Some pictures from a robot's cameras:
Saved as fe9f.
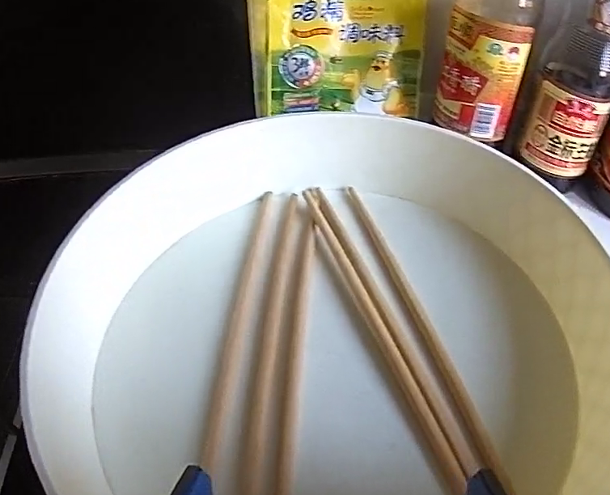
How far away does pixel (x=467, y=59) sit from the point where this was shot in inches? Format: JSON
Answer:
{"answer_in": 13.0}
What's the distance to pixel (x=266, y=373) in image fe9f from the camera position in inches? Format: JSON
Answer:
{"answer_in": 9.3}
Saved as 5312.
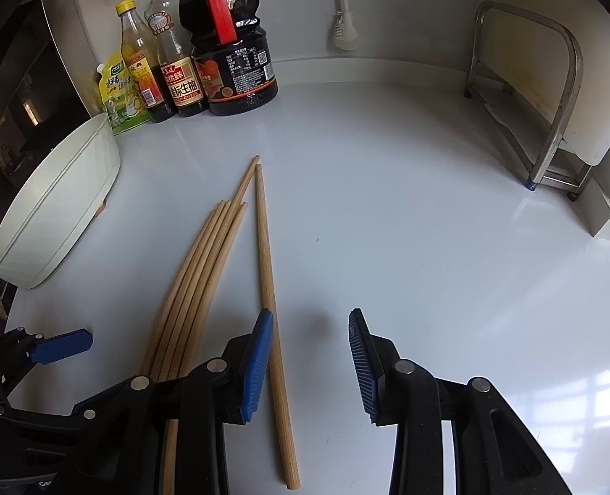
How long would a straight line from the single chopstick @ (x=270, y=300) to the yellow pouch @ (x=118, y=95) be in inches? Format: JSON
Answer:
{"answer_in": 20.5}
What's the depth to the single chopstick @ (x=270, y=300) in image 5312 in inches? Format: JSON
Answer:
{"answer_in": 5.9}
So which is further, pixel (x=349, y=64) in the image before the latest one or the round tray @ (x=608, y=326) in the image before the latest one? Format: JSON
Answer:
{"answer": "pixel (x=349, y=64) in the image before the latest one"}
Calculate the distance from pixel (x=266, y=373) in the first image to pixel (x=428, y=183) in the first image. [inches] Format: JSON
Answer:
{"answer_in": 6.5}
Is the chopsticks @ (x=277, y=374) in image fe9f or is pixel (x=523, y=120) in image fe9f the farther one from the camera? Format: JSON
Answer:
{"answer": "pixel (x=523, y=120) in image fe9f"}
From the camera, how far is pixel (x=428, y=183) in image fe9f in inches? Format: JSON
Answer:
{"answer_in": 12.5}
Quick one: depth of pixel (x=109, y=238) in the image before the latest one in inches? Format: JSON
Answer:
{"answer_in": 10.4}
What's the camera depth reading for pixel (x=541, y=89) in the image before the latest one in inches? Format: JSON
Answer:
{"answer_in": 13.3}
